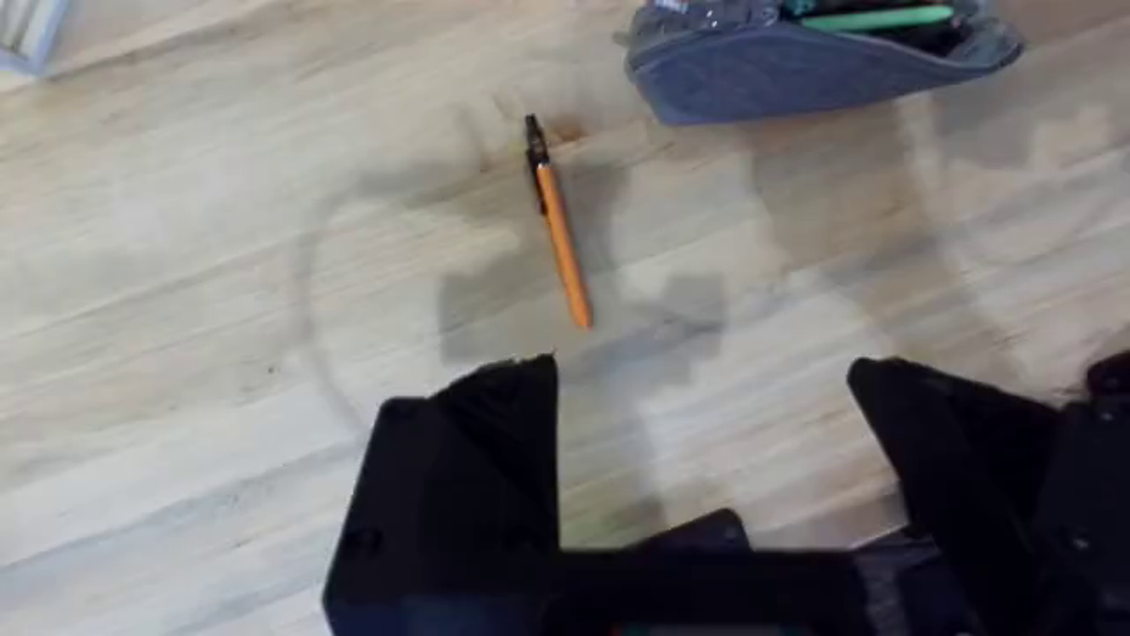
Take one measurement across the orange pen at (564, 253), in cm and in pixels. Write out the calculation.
Physical size ≈ 14.3 cm
Edges: (527, 117), (585, 327)
Size in pixels = √((585 - 527)² + (327 - 117)²) = 218 px
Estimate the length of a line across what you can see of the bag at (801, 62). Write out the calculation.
Physical size ≈ 22.2 cm
Edges: (625, 62), (1012, 62)
Size in pixels = 1012 - 625 = 387 px
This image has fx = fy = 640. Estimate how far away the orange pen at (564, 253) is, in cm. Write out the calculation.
Depth = focal length · physical size / size in pixels = 640 · 14.3 / 218 = 42.0 cm
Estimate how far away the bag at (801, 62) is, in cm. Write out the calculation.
Depth = focal length · physical size / size in pixels = 640 · 22.2 / 387 = 36.7 cm
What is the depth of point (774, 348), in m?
0.47
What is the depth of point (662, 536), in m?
0.47
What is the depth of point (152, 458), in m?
0.43
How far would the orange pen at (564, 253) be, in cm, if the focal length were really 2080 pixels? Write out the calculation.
Depth = focal length · physical size / size in pixels = 2080 · 14.3 / 218 = 136.4 cm
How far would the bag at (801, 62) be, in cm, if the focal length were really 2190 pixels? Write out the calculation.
Depth = focal length · physical size / size in pixels = 2190 · 22.2 / 387 = 125.6 cm
